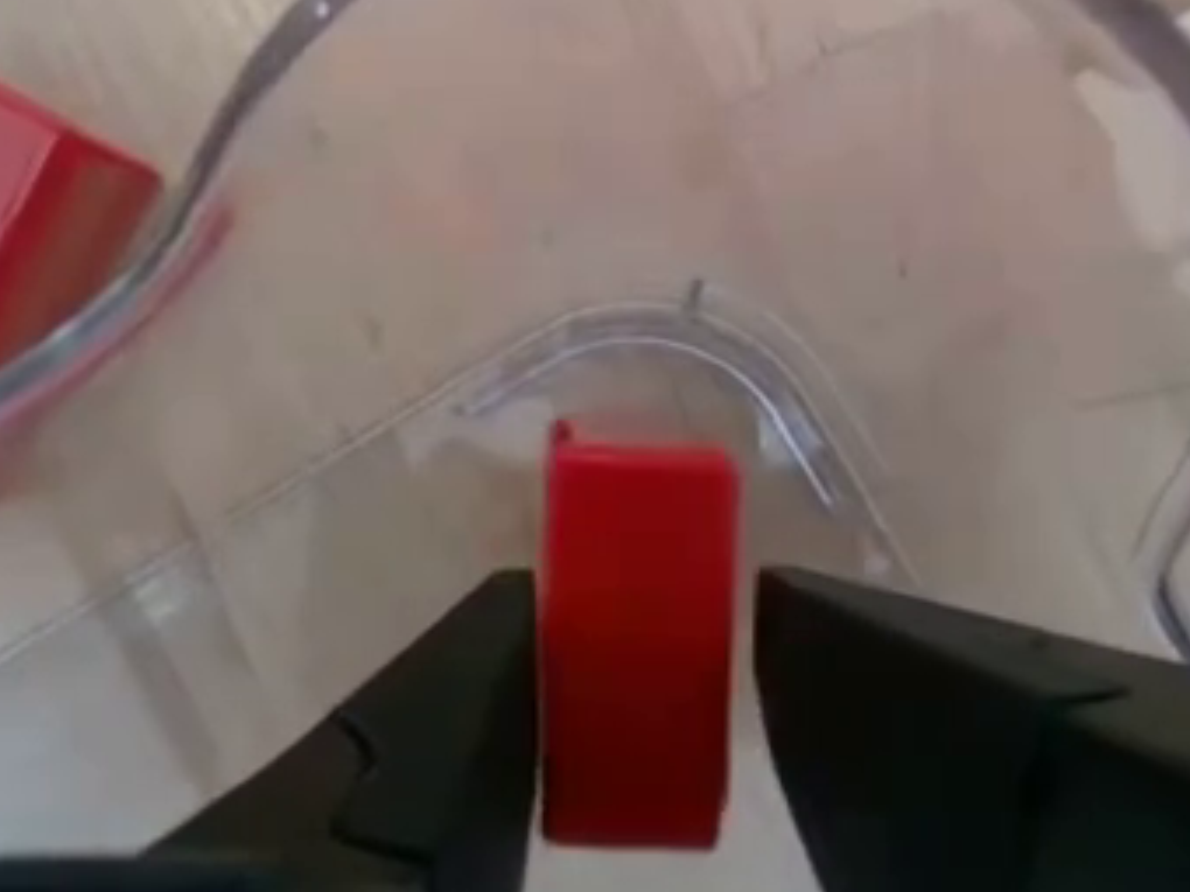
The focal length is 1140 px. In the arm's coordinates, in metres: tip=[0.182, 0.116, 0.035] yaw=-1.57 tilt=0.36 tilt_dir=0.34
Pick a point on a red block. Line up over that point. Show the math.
Red block: pixel (638, 634)
Spot straight below the gripper: (660, 624)
Offset right in the picture ~ -0.001 m
Offset up in the picture ~ 0.002 m
Picture right, in the arm's axes = (cos(yaw), sin(yaw)) = (cos(-1.57), sin(-1.57)) = (0.001, -1.000)
Picture up, in the arm's axes = (-sin(yaw), cos(yaw)) = (1.000, 0.001)
Move = offset right * picture right + offset up * picture up = -0.001 * (0.001, -1.000) + 0.002 * (1.000, 0.001) = (0.002, 0.001) m
New position = tip + move = (0.182, 0.116) + (0.002, 0.001) = (0.184, 0.117) m
Length of the move = sqrt(0.002**2 + 0.001**2) = 0.002 m
Already lined up (within 0.02 m)? 0.002 < 0.02, so yes
